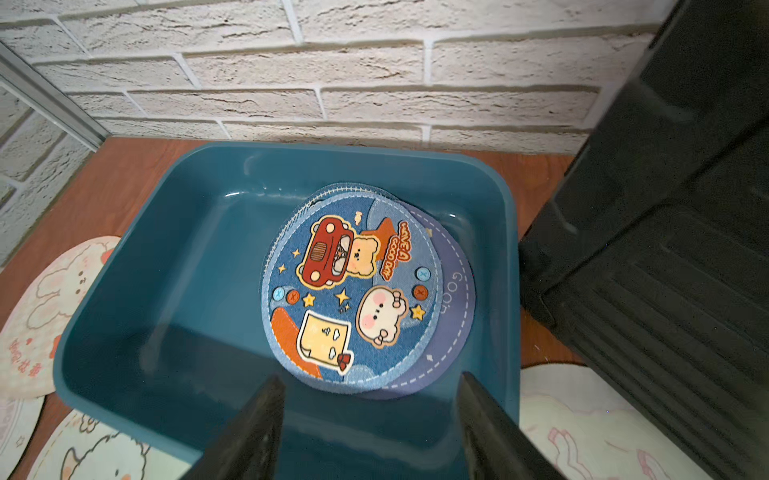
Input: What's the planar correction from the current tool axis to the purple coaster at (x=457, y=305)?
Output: 7.5 centimeters right, then 7.1 centimeters down
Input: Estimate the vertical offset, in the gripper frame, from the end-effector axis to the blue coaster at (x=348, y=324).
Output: 8.5 centimeters down
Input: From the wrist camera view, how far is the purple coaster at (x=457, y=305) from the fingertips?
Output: 16.4 centimeters
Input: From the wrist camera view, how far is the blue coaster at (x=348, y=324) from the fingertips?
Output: 15.0 centimeters
